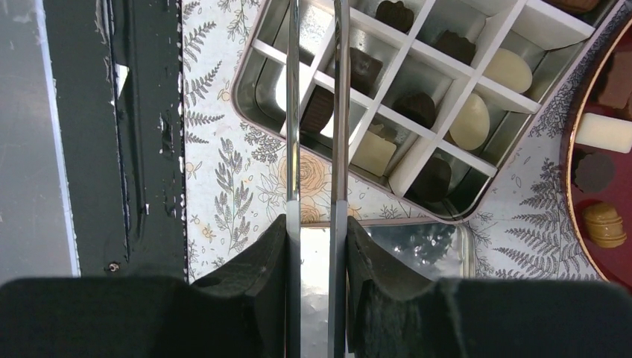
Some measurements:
Of the two, the spot at pixel (467, 217) and the spot at pixel (212, 218), the one nearest the camera is the spot at pixel (467, 217).
Of the two, the spot at pixel (415, 104) and the spot at pixel (336, 238), the one nearest the camera is the spot at pixel (336, 238).
The range from the camera to the spot at pixel (108, 155) is 29.3 centimeters.
The distance from the camera to the spot at pixel (157, 213) is 30.5 centimeters.
In the real scene, the spot at pixel (157, 213) and the spot at pixel (67, 216) are separated by 9.8 centimeters, point to point.
The spot at pixel (67, 216) sits 31.7 centimeters from the camera.
